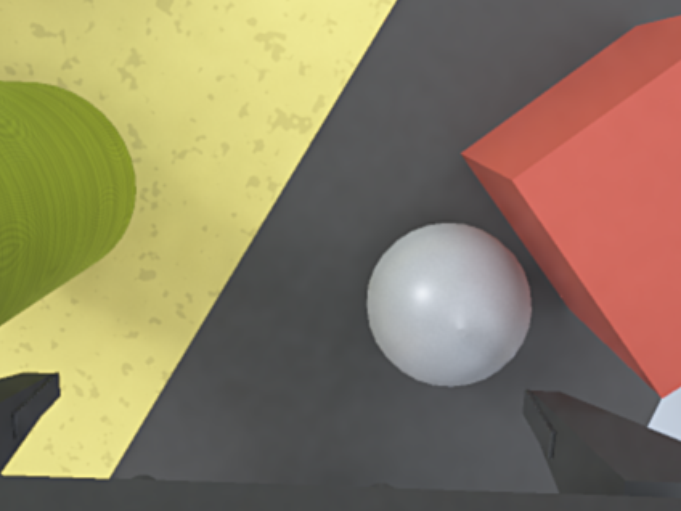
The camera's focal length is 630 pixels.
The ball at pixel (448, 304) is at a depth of 5.4 in.
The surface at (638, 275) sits 4.7 in from the camera.
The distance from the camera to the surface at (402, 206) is 6.7 in.
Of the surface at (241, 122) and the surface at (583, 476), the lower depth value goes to the surface at (583, 476).
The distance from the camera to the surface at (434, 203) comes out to 6.7 in.
